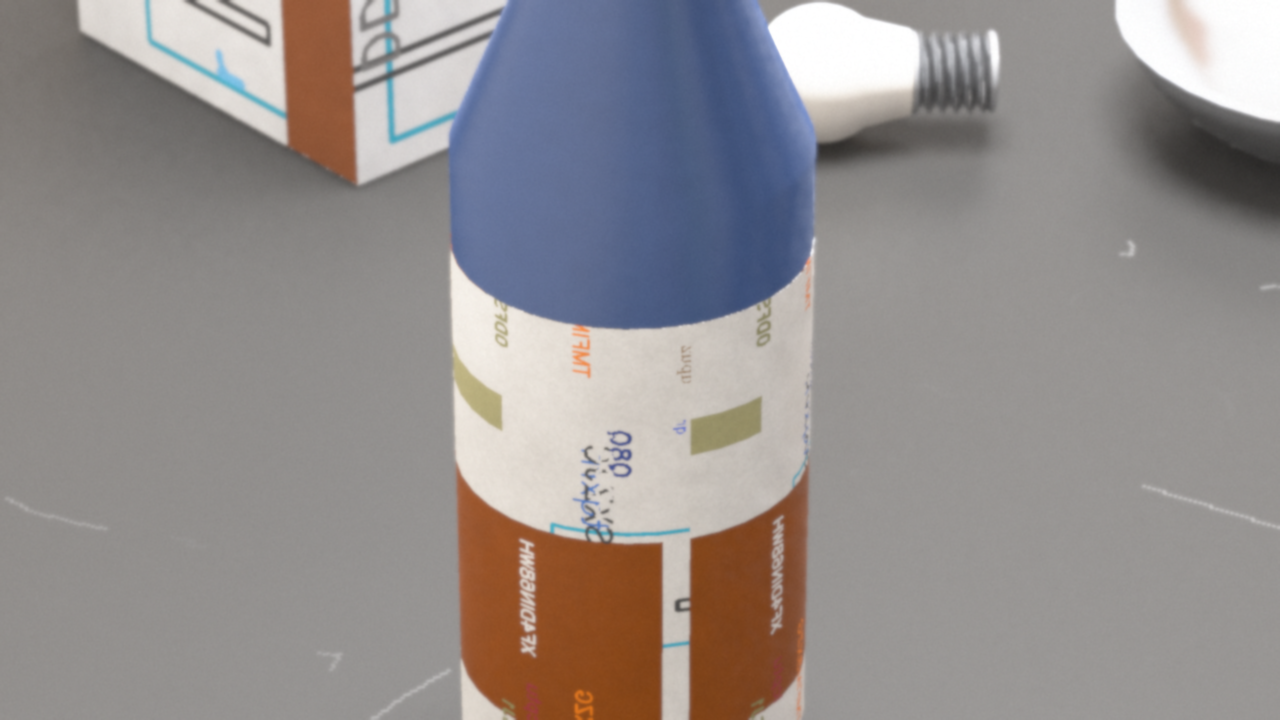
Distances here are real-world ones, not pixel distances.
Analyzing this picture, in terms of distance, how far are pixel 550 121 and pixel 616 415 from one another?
4.5cm

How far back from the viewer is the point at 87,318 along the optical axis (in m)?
0.83

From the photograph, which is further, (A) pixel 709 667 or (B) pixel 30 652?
(B) pixel 30 652

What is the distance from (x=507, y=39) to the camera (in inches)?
25.03

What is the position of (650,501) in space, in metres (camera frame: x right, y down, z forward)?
(0.002, 0.021, 0.652)

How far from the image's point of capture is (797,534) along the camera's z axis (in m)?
0.68

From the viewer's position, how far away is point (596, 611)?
662 mm

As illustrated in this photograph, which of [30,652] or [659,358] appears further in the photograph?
[30,652]

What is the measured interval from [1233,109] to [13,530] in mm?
249

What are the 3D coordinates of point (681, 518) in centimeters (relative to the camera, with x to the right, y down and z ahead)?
(0.6, 2.3, 65.5)

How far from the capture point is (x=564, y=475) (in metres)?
0.65

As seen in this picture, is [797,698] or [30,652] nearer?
[797,698]

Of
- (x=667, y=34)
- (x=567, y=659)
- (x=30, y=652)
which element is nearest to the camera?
(x=667, y=34)

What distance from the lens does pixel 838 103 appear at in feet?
2.88

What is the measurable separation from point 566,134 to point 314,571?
157 millimetres

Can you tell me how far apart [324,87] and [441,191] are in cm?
3.1

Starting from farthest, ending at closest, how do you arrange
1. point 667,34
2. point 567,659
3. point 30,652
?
1. point 30,652
2. point 567,659
3. point 667,34

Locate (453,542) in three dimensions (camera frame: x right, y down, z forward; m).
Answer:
(-0.032, 0.031, 0.770)

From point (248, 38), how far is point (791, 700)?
251mm

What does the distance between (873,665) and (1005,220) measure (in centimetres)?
15.3

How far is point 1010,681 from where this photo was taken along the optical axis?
0.73 m

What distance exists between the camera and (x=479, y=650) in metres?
0.68

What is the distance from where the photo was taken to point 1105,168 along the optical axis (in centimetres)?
88.5
